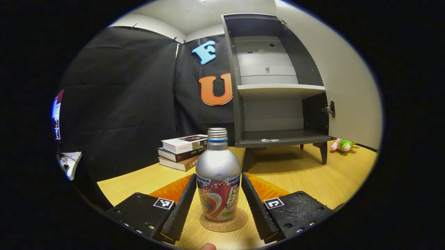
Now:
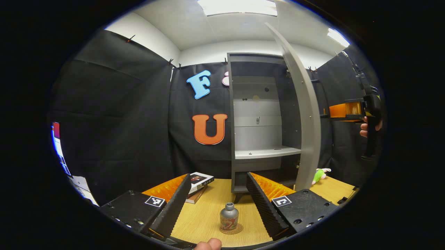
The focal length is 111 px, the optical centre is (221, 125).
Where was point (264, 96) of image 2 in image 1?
[270, 49]
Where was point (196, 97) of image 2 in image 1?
[202, 63]
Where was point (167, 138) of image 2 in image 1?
[173, 104]
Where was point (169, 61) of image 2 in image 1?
[174, 38]
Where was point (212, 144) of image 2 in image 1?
[221, 104]
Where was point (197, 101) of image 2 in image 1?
[203, 66]
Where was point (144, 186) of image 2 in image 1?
[143, 156]
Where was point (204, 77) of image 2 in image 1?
[209, 46]
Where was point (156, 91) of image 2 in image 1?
[162, 61]
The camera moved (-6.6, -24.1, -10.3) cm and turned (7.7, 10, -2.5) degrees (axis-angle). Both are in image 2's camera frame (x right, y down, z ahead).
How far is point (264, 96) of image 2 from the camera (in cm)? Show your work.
Match in image 1: (270, 49)
Lens distortion: too large to triangulate
Depth ≈ 73.4 cm
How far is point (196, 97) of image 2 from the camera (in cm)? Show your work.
Match in image 1: (202, 63)
Lens distortion: too large to triangulate
Depth ≈ 100.7 cm
